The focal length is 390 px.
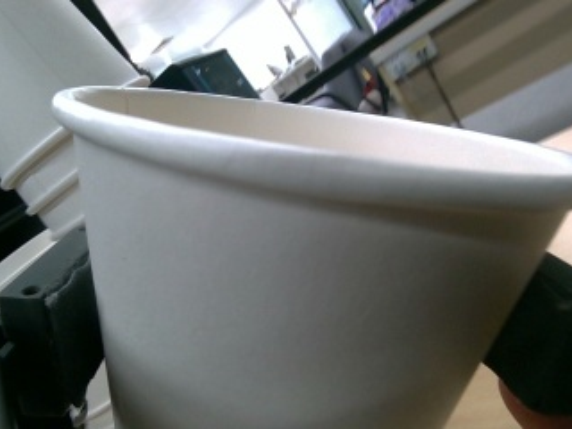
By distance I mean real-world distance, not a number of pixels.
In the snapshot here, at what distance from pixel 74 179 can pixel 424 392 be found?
149mm

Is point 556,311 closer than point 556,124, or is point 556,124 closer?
point 556,311

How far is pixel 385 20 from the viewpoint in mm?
1679

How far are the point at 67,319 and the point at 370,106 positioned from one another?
395.3 cm

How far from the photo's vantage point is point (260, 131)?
128 millimetres

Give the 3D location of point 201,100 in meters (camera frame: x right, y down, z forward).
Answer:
(-0.026, -0.034, 0.116)

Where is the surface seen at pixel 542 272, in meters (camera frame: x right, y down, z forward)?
(0.046, 0.010, 0.074)

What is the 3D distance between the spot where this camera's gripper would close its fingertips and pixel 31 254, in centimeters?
19.2

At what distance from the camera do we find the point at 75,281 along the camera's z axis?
2.69 inches

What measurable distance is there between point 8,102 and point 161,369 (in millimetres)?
144

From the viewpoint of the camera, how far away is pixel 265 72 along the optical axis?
14.380 ft

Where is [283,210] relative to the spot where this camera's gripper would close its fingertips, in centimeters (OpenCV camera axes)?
(0.1, -0.7, -6.8)

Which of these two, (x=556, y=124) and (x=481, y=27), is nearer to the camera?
(x=481, y=27)

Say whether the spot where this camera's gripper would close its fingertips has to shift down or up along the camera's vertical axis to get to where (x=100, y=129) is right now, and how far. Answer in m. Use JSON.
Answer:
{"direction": "up", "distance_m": 0.017}

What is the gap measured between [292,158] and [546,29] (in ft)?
5.44

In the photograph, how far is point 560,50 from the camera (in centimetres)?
135.9

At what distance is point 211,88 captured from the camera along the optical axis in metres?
1.69

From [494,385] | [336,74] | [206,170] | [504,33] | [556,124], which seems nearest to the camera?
[206,170]

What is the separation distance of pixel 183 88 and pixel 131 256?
166.7cm

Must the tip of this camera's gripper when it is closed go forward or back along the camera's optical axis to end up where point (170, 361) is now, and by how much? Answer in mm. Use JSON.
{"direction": "back", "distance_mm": 53}

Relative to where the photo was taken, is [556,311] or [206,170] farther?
[556,311]

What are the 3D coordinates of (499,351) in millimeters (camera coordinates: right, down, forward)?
(42, 27, 80)

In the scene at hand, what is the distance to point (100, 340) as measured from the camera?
0.08 m

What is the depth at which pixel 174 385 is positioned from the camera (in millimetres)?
62

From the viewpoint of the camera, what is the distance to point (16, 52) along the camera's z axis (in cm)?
14.5

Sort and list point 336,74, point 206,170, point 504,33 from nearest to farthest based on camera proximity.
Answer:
point 206,170 < point 336,74 < point 504,33

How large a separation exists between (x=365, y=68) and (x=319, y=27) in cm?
118.4
